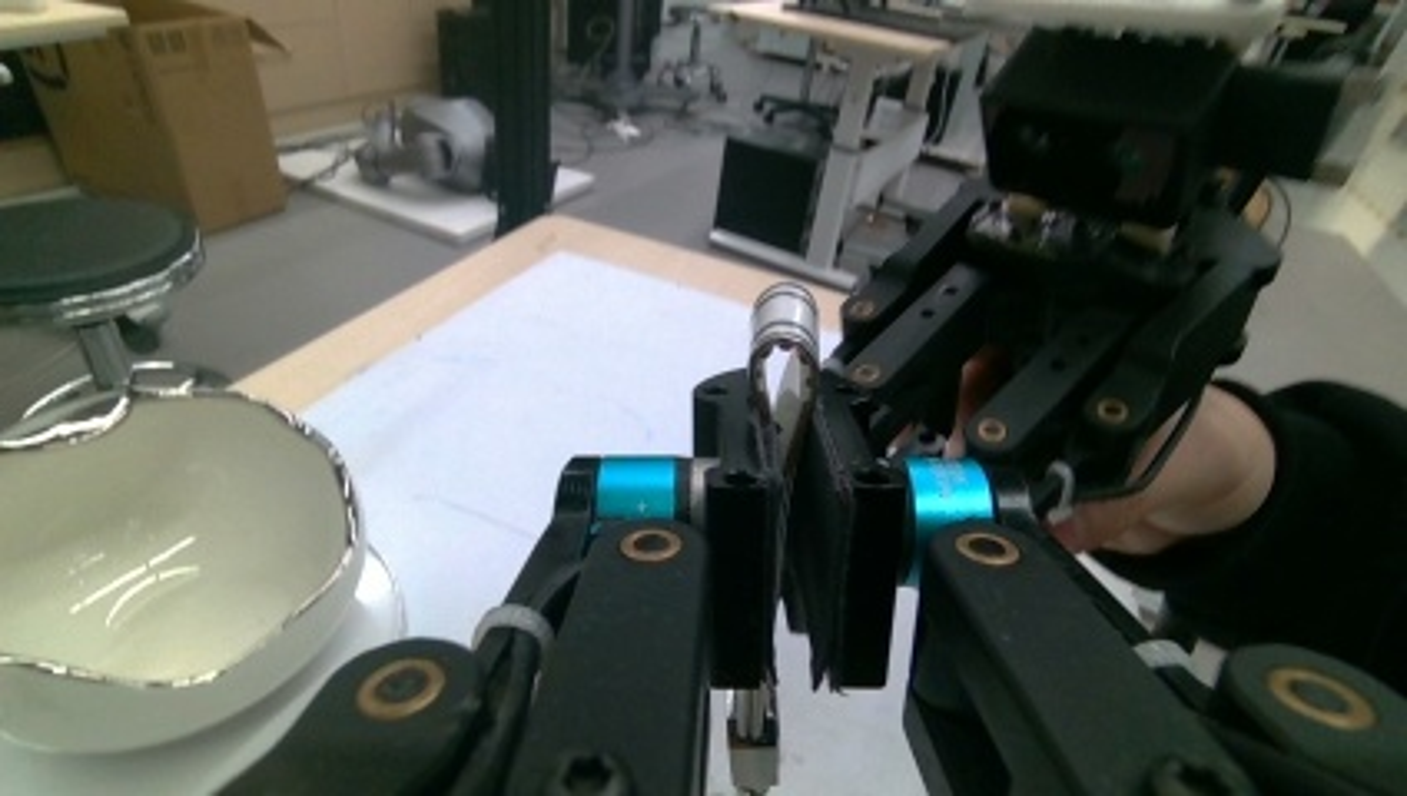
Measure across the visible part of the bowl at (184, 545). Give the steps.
Real span ~ 12.8 cm
Opposite edges: (182, 393), (182, 734)
Span in pixels = 734 - 393 = 341 px
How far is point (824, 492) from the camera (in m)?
0.090
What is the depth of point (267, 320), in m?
1.679
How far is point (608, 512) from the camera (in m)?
0.085
